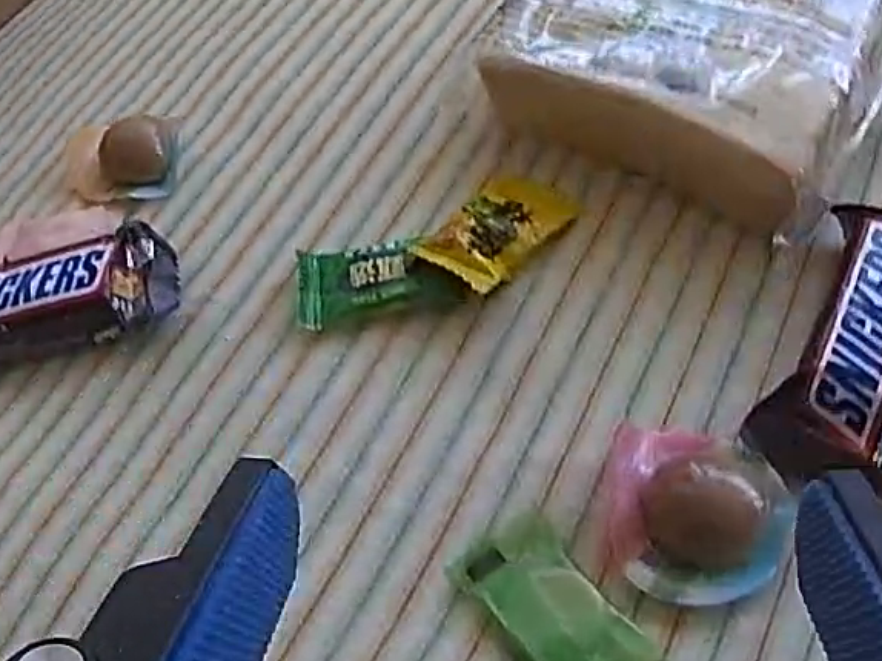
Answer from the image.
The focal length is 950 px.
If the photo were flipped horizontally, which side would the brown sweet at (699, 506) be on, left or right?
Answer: Left.
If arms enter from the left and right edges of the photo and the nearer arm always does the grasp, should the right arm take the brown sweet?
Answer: Yes.
